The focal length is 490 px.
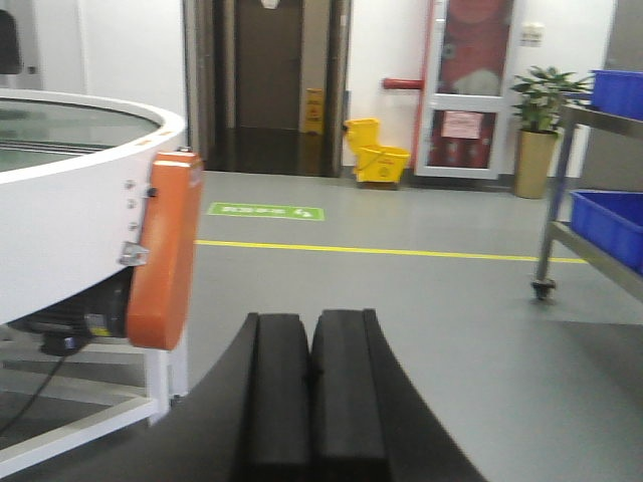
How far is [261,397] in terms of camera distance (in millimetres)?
93

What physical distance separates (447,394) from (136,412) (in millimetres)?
970

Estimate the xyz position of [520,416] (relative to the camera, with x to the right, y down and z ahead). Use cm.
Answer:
(63.9, 61.6, 155.0)

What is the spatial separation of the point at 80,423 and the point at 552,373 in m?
1.521

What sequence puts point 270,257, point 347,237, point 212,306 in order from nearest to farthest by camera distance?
point 212,306
point 270,257
point 347,237

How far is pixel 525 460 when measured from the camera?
1.384m

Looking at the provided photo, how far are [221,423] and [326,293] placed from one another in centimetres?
217.1

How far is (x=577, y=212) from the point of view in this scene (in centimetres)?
206.1

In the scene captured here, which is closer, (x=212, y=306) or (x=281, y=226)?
(x=212, y=306)

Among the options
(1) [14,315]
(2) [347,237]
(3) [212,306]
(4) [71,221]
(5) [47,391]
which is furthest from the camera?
(2) [347,237]

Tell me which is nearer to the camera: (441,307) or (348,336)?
(348,336)

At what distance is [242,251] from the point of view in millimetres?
2633

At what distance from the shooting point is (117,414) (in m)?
1.189

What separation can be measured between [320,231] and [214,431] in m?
2.922

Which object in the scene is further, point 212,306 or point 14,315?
point 212,306

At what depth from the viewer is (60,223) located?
0.845 meters

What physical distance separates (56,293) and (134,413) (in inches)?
19.46

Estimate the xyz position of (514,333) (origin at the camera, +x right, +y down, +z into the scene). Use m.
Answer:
(0.807, 0.467, 2.010)

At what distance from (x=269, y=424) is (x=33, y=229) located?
0.844m

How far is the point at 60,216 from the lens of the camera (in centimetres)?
84.3

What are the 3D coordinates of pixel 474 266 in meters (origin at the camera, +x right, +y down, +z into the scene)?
(0.843, 0.255, 2.615)

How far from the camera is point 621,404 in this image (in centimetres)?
163.4

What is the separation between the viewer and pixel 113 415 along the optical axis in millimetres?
1183
